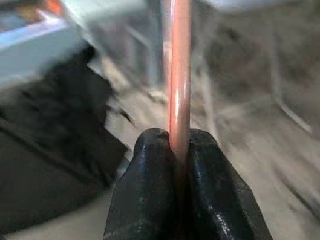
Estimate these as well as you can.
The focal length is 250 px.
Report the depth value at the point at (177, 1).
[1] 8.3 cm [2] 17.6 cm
1
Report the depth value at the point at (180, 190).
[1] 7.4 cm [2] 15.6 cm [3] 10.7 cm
1
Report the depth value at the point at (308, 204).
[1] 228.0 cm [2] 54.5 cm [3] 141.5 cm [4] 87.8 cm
4
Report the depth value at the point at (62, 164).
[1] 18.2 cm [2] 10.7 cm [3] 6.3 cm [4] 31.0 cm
4
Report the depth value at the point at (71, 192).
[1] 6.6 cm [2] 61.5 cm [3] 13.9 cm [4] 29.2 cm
4
